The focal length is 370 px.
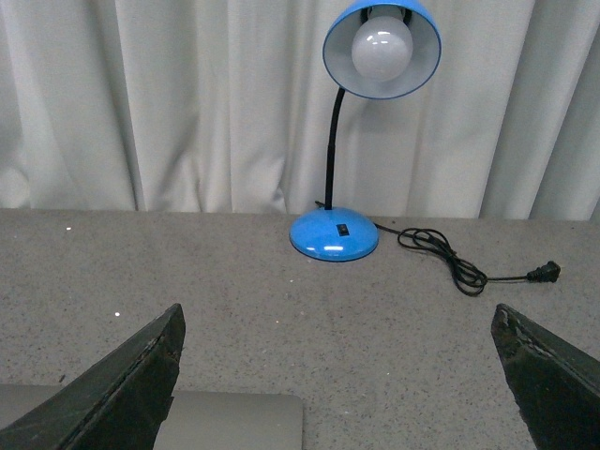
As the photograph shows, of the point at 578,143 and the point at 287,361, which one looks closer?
the point at 287,361

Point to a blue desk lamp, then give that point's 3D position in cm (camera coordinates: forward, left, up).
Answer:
(335,234), at (56.0, -5.2, -0.8)

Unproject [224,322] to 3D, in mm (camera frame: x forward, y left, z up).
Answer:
(436, 89, -109)

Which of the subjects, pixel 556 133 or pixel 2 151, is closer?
pixel 556 133

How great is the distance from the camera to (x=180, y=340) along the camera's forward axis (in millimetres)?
96

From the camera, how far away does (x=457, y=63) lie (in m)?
0.546

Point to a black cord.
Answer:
(451, 262)

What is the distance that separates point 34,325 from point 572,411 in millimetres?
520

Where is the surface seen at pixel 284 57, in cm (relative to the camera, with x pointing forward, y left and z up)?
(54.4, 2.4, 25.2)

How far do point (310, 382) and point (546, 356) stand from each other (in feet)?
1.040

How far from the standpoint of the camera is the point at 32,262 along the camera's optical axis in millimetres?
541

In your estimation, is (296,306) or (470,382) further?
(296,306)

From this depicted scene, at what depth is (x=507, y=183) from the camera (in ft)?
2.110

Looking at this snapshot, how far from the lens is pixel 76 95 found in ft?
1.854

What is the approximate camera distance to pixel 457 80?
55.6 centimetres

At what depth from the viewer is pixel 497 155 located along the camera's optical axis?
63.0 cm

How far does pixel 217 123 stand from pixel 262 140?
84 mm

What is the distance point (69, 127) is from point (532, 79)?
0.725m

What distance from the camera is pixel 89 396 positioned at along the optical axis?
0.215 ft
